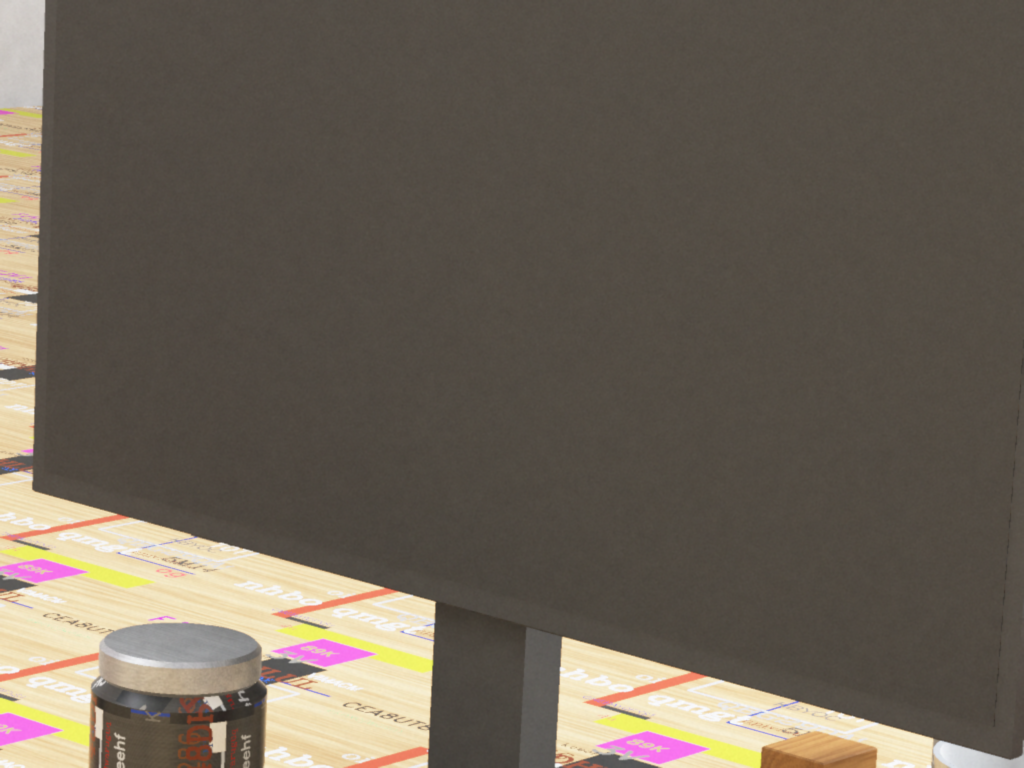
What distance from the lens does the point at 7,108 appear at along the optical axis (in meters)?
4.430

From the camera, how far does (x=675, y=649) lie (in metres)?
1.593

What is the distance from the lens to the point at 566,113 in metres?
1.600

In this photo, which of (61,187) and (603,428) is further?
(61,187)

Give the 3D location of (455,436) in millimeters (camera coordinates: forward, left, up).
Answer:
(1664, 25, -23)

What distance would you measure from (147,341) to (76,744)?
0.798 feet

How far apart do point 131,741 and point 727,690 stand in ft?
1.952

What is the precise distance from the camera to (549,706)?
5.521 feet

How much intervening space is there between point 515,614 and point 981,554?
253 millimetres

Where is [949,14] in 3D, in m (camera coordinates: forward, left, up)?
(1.463, -0.170, 0.144)

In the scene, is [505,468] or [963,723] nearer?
[963,723]

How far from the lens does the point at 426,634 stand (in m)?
2.163

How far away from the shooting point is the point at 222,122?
5.709 ft

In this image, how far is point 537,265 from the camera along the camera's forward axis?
5.316 feet

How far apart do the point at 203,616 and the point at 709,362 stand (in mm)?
683

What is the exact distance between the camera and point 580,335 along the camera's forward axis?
1.608 metres

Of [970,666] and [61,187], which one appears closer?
[970,666]
